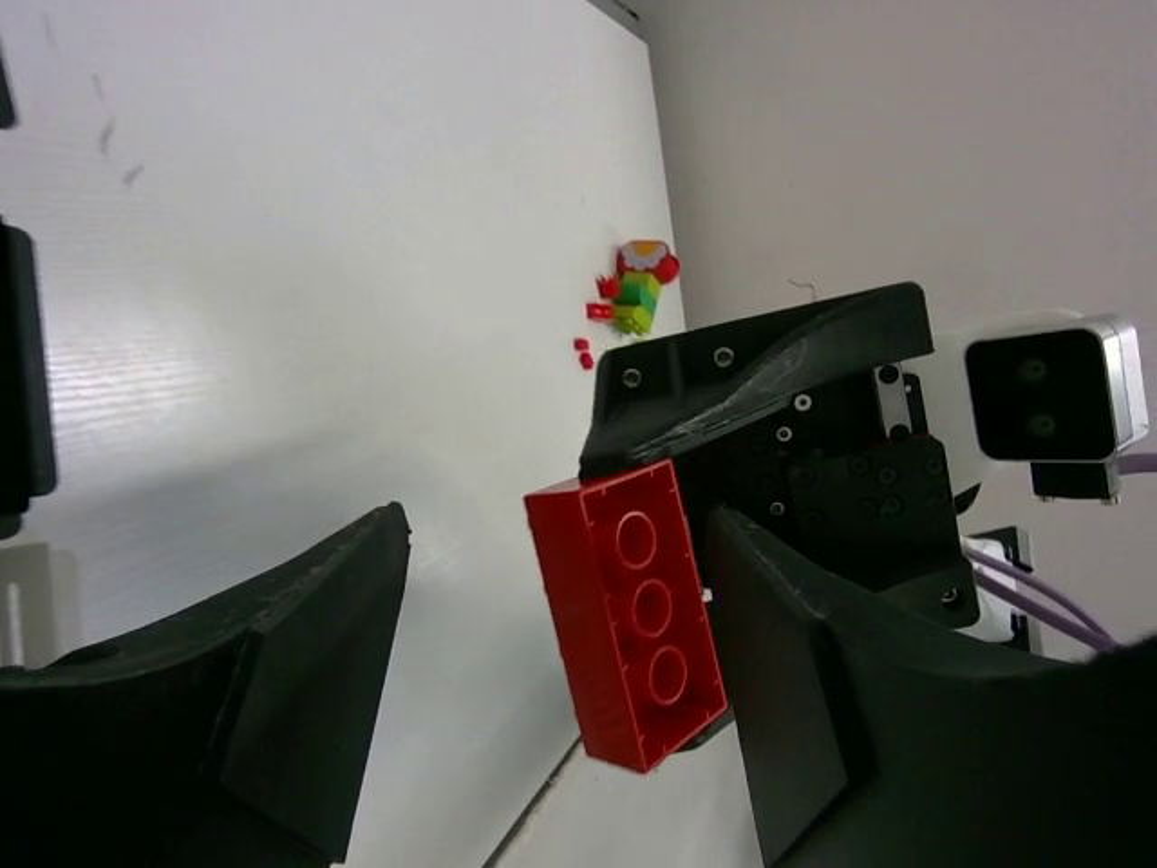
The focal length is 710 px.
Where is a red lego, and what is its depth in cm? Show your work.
Location: (611, 541)
Opposite edges: (598, 481), (663, 759)
Size in pixels = √((663 − 598)² + (759 − 481)²) = 285 px
True size ≈ 6.4 cm
Distance from the camera = focal length × true size ÷ size in pixels = 710 × 6.4 ÷ 285 = 15.9 cm
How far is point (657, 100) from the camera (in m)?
0.987
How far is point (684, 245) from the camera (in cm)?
102.4
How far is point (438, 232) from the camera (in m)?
0.502
